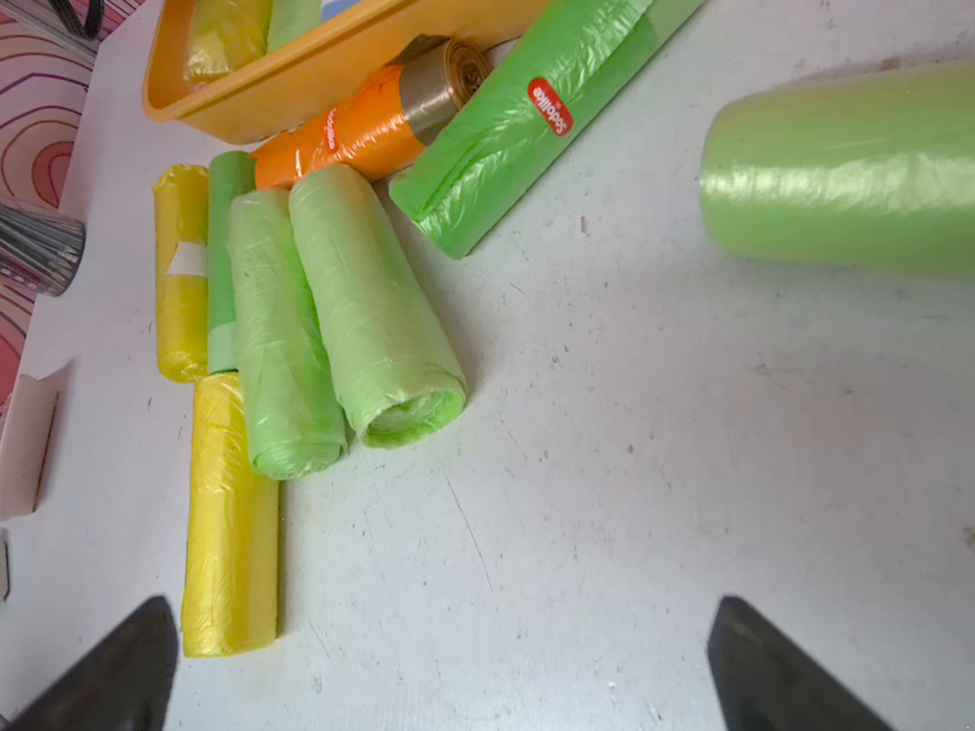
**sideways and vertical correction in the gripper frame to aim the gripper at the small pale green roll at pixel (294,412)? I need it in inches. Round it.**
The sideways and vertical offset from the gripper's axis to the small pale green roll at pixel (294,412) is 3 inches left and 3 inches down.

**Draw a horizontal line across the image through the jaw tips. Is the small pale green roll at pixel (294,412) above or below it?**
In the image, the small pale green roll at pixel (294,412) is above the jaw tips.

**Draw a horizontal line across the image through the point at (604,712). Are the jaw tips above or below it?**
In the image, the jaw tips are above the point at (604,712).

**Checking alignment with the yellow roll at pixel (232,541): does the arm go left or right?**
For alignment with the yellow roll at pixel (232,541), the direction of travel is left.

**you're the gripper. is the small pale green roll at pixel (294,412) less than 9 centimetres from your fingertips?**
No.

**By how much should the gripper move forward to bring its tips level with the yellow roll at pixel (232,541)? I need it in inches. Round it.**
The forward distance from the fingertips along the approach axis to the yellow roll at pixel (232,541) is 6 inches.

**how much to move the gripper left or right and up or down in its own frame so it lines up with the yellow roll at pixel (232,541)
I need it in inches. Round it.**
Aligning the claw with the yellow roll at pixel (232,541) in the gripper frame takes 4 inches left and 5 inches down.

